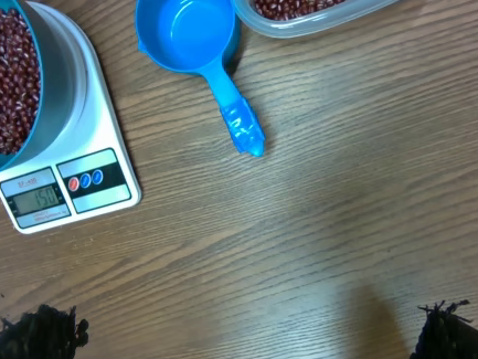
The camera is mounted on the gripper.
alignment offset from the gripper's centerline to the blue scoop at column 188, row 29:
0.061 m left, 0.076 m up
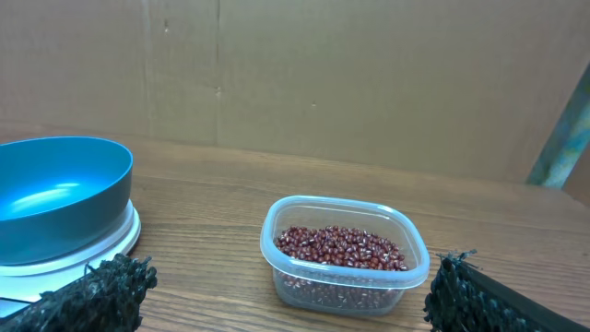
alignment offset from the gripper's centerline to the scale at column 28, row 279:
0.234 m left, 0.131 m down
